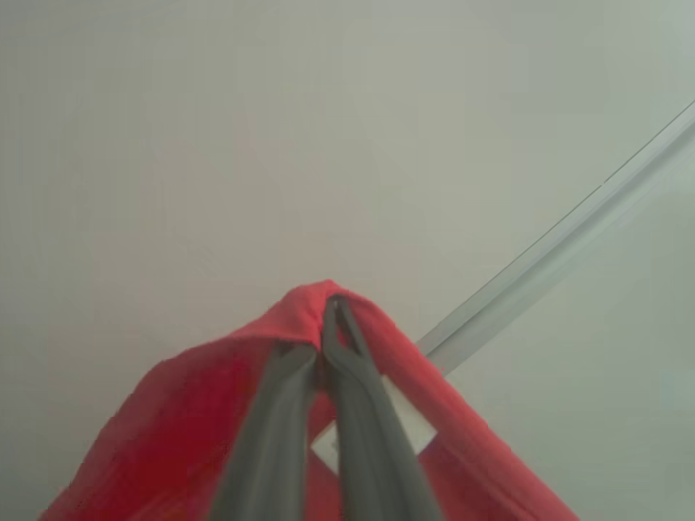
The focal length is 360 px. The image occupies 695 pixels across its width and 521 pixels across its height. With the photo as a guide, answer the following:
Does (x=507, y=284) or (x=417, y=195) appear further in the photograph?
(x=507, y=284)

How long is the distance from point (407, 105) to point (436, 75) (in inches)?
1.28

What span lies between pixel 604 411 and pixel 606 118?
0.434 metres

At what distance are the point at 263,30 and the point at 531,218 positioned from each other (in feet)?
0.996

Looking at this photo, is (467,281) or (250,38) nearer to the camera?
(250,38)

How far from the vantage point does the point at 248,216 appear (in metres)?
0.292

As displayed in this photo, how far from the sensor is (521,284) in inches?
16.31

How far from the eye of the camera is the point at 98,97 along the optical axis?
229 millimetres

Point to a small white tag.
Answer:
(415, 428)

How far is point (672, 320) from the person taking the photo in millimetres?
511

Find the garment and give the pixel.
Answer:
[180, 420]

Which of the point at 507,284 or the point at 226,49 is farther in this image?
the point at 507,284

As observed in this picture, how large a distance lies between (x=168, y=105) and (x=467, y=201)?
0.875 feet

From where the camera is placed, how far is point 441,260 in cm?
36.4

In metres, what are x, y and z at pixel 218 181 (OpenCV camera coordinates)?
(-0.101, -0.062, 0.274)

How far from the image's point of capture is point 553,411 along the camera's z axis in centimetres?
51.5

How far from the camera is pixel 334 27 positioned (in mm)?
255

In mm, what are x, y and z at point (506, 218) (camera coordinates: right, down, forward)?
(158, -41, 366)

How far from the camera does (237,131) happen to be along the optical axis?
0.264 m
